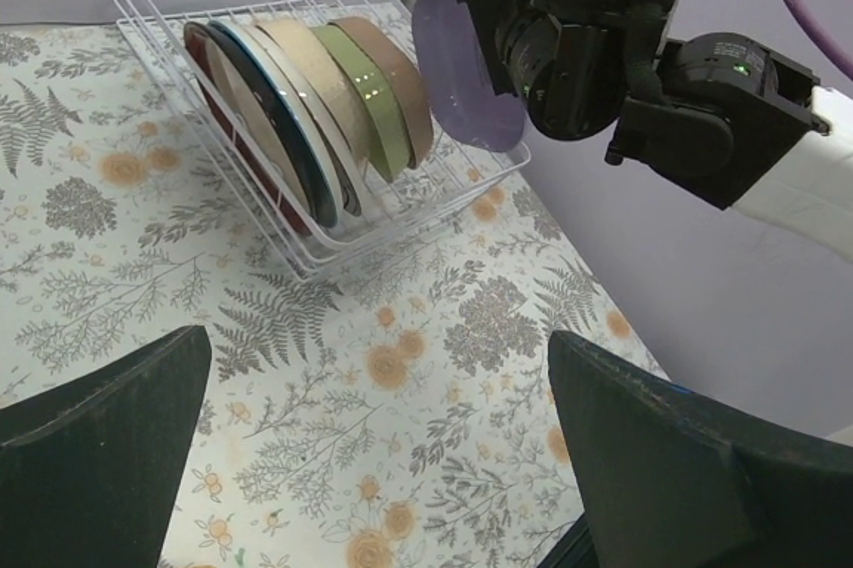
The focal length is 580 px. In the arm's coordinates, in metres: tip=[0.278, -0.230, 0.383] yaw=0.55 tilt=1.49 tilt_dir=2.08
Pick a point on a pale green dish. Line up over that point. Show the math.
Pale green dish: pixel (388, 151)
Going straight down, the gripper lands at: (147, 548)
Error right in the image ~ 0.111 m
Error up in the image ~ 0.312 m
Image right, in the arm's axes = (cos(yaw), sin(yaw)) = (cos(0.55), sin(0.55)) = (0.853, 0.523)
Image up, in the arm's axes = (-sin(yaw), cos(yaw)) = (-0.523, 0.853)
Move = error right * image right + error up * image up = 0.111 * (0.853, 0.523) + 0.312 * (-0.523, 0.853) = (-0.068, 0.324) m
New position = tip + move = (0.278, -0.230) + (-0.068, 0.324) = (0.210, 0.094) m
Distance to move = sqrt((-0.068)**2 + 0.324**2) = 0.331 m
Lined up before moving (within 0.02 m)? 0.331 >= 0.02, so no
